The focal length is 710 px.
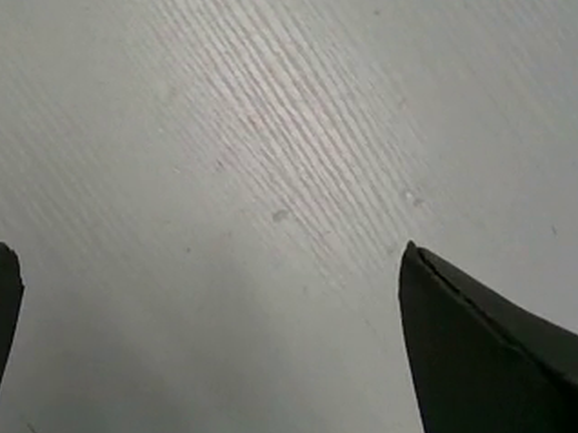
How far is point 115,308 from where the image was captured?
28.0 centimetres

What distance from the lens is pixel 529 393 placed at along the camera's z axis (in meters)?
0.09

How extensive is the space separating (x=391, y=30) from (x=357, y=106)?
0.04 m

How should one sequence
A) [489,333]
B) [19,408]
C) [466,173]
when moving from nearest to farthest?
[489,333] < [19,408] < [466,173]

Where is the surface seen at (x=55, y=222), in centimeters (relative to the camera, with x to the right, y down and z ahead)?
(-9.2, 0.3, 27.6)

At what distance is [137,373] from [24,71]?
0.13 metres

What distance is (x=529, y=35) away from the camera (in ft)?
0.98

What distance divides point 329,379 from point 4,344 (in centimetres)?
17.2

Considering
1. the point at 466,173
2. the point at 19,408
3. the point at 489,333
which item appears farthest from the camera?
the point at 466,173

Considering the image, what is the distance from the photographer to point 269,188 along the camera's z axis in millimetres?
287

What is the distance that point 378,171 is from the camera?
0.957 ft

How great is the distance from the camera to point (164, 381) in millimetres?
283

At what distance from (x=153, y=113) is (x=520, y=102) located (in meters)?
0.15

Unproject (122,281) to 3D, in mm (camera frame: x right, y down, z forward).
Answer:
(-66, 26, 280)

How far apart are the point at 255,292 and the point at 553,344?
196 millimetres

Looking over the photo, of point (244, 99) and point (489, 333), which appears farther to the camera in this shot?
point (244, 99)

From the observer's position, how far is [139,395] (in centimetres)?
28.2

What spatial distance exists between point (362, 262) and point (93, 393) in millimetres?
119

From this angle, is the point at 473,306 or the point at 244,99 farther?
the point at 244,99

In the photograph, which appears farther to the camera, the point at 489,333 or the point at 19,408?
the point at 19,408

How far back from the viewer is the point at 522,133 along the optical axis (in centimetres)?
29.9

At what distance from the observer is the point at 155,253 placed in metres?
0.28

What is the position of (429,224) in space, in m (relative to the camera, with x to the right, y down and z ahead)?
(0.057, 0.003, 0.295)
